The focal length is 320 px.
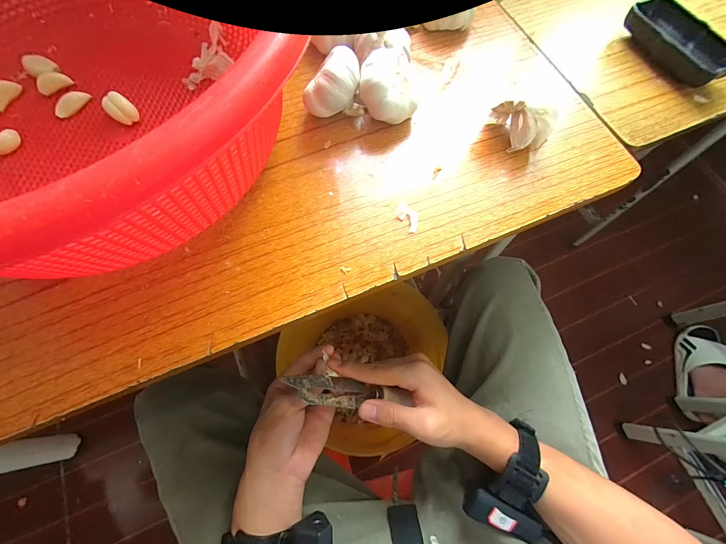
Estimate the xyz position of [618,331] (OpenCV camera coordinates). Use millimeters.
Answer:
(834, 193, 1036)

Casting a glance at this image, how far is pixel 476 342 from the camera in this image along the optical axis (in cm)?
42.9

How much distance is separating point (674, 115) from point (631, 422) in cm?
90.8

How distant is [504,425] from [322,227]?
0.281 m

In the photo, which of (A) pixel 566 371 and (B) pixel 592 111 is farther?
(A) pixel 566 371

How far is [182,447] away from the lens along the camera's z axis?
360 mm

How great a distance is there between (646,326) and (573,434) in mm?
922

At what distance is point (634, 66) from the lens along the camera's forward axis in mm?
324

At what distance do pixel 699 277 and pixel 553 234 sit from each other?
1.491ft

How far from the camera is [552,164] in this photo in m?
0.276

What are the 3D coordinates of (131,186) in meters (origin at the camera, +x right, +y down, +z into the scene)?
(-0.087, -0.032, 0.119)

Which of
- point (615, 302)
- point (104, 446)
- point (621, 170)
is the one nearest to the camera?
point (621, 170)

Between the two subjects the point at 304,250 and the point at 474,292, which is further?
the point at 474,292

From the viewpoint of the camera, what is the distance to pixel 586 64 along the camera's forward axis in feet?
1.078

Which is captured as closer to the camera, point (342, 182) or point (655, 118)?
point (342, 182)

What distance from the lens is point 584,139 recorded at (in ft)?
0.939

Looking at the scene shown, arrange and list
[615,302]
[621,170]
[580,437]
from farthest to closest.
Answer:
[615,302]
[580,437]
[621,170]

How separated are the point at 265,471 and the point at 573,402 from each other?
35.0 centimetres

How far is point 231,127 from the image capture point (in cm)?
13.4

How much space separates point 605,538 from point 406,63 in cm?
44.2

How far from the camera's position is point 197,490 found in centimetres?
34.2

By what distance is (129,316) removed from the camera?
0.223m

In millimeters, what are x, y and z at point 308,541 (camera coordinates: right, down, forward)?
(-46, 227, 268)
